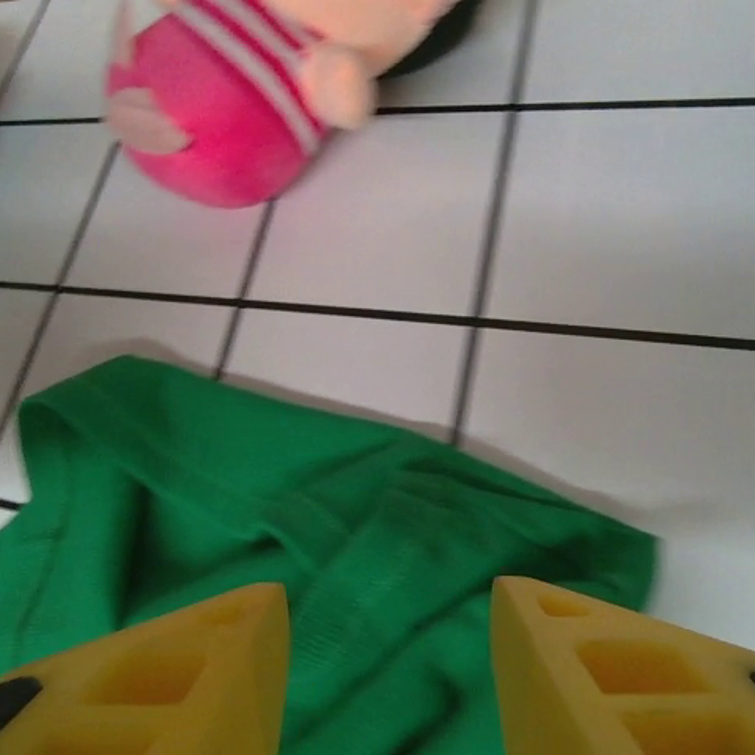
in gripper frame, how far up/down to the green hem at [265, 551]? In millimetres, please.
down by 72 millimetres
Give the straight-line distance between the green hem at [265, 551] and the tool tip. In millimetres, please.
about 126 millimetres
